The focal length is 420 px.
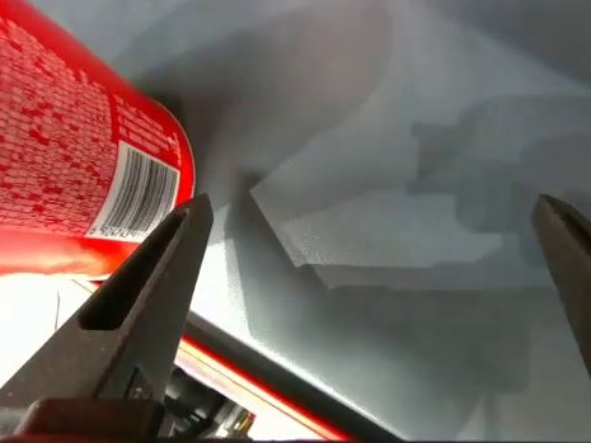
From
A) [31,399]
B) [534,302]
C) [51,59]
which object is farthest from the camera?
[534,302]

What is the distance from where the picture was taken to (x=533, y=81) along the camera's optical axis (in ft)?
0.457

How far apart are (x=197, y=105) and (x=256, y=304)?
0.248 feet

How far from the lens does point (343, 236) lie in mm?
143

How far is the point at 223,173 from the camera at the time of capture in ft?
0.505

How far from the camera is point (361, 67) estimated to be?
0.149 meters

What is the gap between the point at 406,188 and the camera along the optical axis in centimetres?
14.0

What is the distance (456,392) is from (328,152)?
91mm

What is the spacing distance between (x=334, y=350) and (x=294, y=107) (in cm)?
8.8

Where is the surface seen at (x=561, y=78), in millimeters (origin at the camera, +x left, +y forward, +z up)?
(-94, 138, 51)

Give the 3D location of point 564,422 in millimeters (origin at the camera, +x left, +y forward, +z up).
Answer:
(-85, 123, -64)

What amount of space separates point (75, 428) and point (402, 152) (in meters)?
0.118

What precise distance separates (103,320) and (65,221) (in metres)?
0.035

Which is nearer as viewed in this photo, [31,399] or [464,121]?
[31,399]

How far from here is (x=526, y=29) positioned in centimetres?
14.2

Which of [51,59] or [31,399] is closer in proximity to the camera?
[31,399]

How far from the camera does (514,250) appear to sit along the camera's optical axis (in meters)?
0.132

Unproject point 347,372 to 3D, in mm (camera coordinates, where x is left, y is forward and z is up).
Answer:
(-18, 144, -53)

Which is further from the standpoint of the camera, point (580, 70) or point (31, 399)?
point (580, 70)

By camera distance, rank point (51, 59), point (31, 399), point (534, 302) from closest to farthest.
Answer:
point (31, 399), point (51, 59), point (534, 302)

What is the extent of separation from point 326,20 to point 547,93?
84 millimetres

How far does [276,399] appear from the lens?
15.0 centimetres

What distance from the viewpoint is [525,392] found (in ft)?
0.412
